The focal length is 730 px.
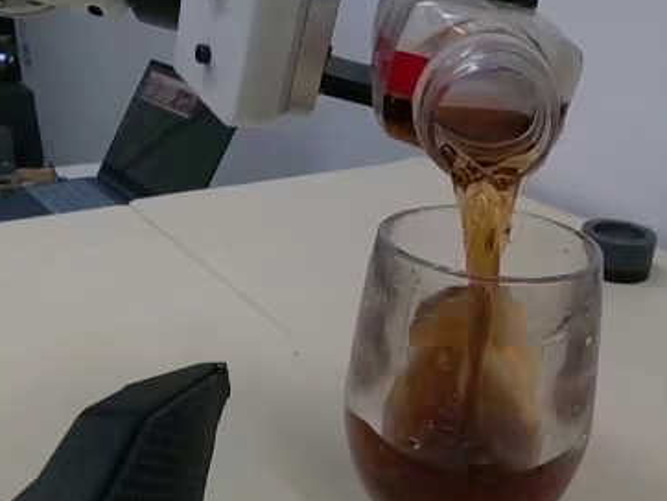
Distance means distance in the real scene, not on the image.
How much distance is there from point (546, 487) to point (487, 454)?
0.026 meters

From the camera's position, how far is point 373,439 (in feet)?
0.676

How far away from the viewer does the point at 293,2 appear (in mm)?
204

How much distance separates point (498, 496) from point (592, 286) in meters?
0.063

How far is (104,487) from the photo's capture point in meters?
0.067

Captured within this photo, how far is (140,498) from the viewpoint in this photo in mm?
72

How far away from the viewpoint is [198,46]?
22.4 centimetres

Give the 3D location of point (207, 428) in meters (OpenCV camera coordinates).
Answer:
(-0.016, 0.022, 0.092)

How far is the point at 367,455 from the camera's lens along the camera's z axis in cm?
21.0

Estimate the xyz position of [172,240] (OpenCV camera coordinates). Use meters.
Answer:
(-0.140, -0.007, 0.660)

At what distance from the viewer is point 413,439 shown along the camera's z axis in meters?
0.195

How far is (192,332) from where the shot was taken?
502mm

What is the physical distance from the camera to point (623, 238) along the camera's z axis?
613 millimetres

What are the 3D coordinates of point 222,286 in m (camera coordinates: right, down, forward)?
(-0.084, 0.029, 0.568)
